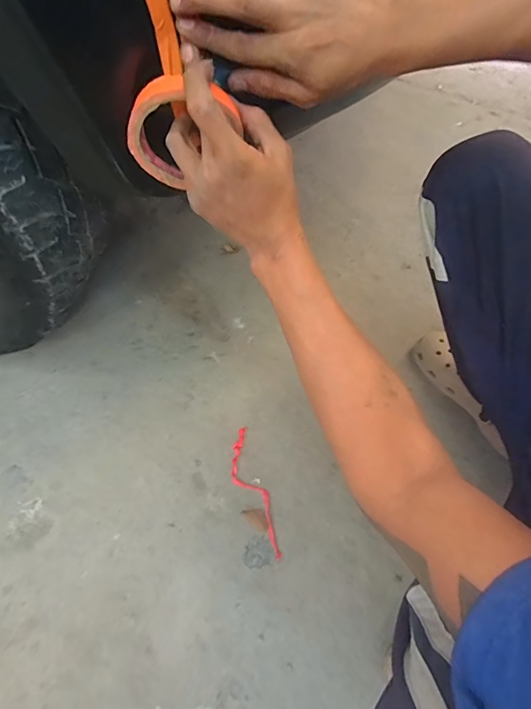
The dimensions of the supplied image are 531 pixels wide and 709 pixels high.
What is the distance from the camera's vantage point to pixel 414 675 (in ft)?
0.788

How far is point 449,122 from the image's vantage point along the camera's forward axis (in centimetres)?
122.3

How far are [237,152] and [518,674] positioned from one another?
348 mm

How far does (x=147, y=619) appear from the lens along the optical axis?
563 mm

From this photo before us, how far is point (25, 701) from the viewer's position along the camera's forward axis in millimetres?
518

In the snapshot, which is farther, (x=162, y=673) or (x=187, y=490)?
(x=187, y=490)

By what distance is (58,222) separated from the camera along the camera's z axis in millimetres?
479

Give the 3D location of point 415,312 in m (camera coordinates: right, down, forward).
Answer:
(0.308, -0.090, 0.843)

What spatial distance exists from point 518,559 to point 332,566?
1.403ft

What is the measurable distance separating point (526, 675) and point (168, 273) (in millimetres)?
833

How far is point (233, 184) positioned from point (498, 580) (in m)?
0.313

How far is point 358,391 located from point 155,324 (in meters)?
0.578

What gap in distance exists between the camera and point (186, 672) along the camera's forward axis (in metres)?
0.539

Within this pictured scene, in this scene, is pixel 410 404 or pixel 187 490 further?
pixel 187 490

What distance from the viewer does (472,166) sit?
1.413 ft

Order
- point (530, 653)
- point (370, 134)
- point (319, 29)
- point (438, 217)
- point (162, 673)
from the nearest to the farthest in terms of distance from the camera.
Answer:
point (530, 653) → point (319, 29) → point (438, 217) → point (162, 673) → point (370, 134)

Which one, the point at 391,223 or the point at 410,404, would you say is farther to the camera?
the point at 391,223

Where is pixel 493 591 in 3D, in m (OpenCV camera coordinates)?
(0.119, 0.124, 0.220)

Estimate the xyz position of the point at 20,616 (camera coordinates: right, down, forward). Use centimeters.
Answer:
(-34.7, 36.8, 56.4)

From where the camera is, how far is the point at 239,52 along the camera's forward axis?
30.9 centimetres

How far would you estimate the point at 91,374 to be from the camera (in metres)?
0.737

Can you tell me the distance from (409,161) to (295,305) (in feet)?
3.238

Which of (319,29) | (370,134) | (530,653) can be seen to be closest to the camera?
(530,653)
